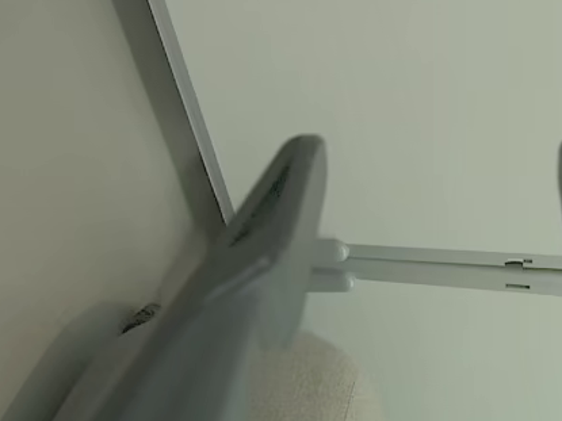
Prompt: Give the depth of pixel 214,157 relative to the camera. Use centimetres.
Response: roughly 91.3 cm

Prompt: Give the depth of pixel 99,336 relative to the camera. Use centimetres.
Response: roughly 85.5 cm

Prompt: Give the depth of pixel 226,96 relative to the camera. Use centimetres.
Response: roughly 83.1 cm

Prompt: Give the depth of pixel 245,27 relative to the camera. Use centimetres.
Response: roughly 75.0 cm

